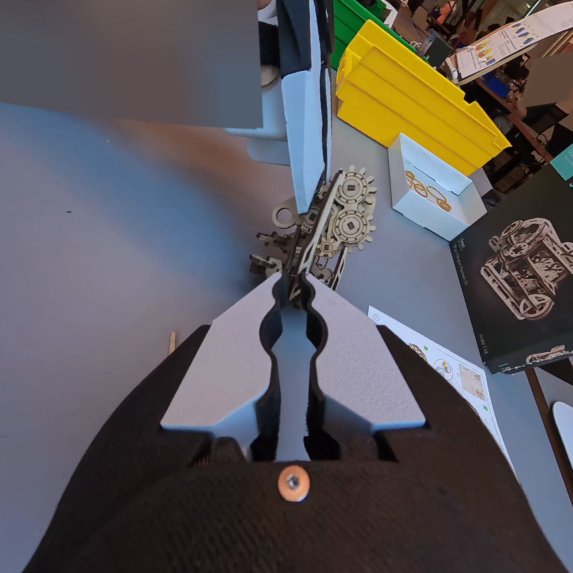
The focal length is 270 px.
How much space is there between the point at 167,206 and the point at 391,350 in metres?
0.20

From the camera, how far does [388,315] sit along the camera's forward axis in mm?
245

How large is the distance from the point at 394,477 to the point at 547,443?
316mm

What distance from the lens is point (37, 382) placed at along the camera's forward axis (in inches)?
4.91

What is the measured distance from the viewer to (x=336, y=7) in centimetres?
57.4

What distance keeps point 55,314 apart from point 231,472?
0.14 m

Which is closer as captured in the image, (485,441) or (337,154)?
(485,441)

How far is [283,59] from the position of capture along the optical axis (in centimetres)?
13.2

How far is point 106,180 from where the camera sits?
0.659 ft

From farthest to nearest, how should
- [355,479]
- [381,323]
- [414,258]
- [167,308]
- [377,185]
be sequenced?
[377,185] → [414,258] → [381,323] → [167,308] → [355,479]

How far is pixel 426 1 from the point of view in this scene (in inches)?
194.20

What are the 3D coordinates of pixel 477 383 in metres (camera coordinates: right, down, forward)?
(0.181, 0.093, 0.244)

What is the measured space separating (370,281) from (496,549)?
23.3 cm

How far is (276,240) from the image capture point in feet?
0.60

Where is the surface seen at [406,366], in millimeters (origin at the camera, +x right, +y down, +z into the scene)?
(35, 24, 77)

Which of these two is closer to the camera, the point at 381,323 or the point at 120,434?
the point at 120,434

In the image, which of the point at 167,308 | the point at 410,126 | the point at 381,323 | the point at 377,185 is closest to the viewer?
the point at 167,308

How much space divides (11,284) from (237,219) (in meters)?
0.14

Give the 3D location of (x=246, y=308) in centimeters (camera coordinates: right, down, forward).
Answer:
(-1.5, 0.9, 10.4)

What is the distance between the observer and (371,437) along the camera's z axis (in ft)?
0.20

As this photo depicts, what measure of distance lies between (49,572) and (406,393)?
0.250ft

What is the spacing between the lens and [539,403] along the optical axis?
0.27 meters

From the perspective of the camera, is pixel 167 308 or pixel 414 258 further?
pixel 414 258
